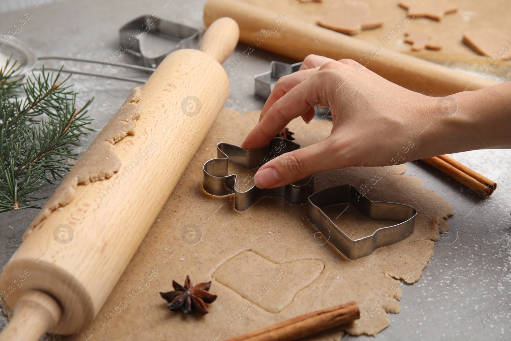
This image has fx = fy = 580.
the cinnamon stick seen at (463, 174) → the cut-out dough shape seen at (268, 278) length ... 17 cm
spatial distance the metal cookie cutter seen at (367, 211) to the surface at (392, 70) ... 19 cm
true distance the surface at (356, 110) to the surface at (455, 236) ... 10 cm
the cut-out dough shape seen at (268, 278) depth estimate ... 33 cm
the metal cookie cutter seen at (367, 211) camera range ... 37 cm
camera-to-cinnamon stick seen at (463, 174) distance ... 41 cm
